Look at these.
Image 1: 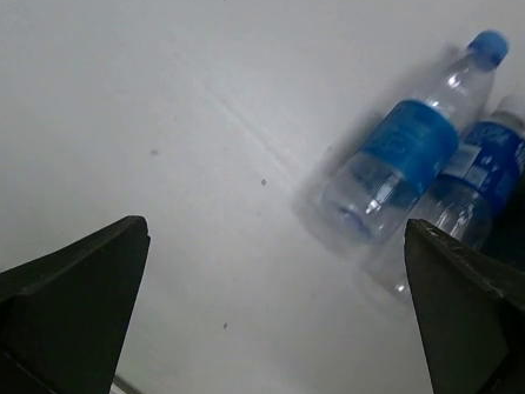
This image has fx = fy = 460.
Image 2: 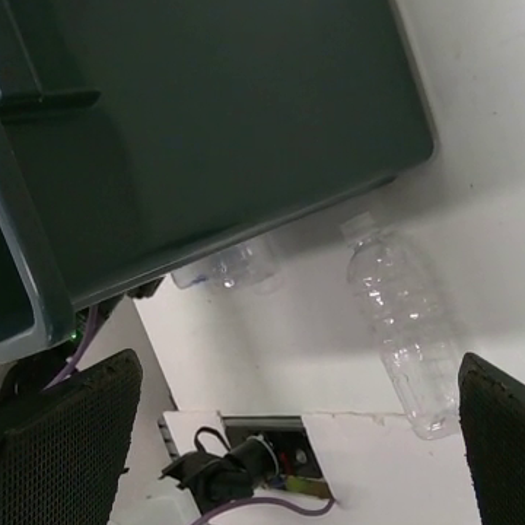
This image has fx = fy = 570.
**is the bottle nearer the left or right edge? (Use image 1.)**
Right.

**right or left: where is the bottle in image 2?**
Right.

